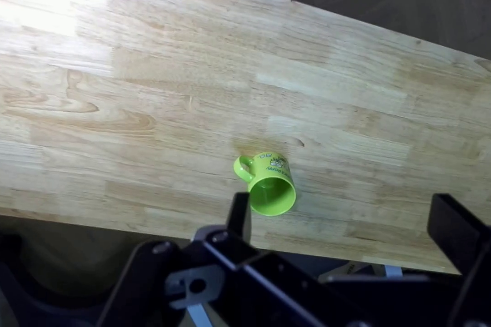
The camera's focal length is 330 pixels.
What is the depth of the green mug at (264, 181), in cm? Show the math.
Physical span ≈ 11.9 cm
Edge pixels: (257, 154), (273, 215)
Apparent span = √((273 − 257)² + (215 − 154)²) = 63 px
Depth = focal length × physical span ÷ apparent span = 330 × 11.9 ÷ 63 = 62.3 cm
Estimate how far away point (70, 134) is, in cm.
59.0
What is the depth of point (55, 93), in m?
0.553
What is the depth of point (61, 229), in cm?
152.9
